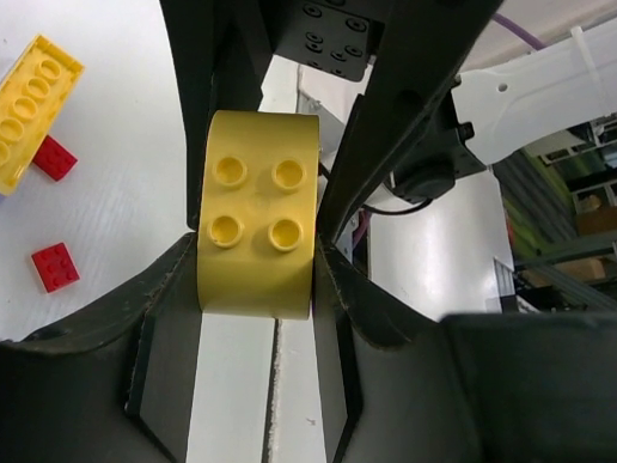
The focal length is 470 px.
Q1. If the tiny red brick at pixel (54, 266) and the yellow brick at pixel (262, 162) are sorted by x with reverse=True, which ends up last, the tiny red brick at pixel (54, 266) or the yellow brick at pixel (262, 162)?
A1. the tiny red brick

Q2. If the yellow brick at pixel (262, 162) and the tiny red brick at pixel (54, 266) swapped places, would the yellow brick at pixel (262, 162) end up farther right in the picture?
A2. no

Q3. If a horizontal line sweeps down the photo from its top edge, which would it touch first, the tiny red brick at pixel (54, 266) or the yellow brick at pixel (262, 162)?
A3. the yellow brick

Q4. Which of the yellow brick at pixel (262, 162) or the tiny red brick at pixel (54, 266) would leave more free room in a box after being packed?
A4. the tiny red brick

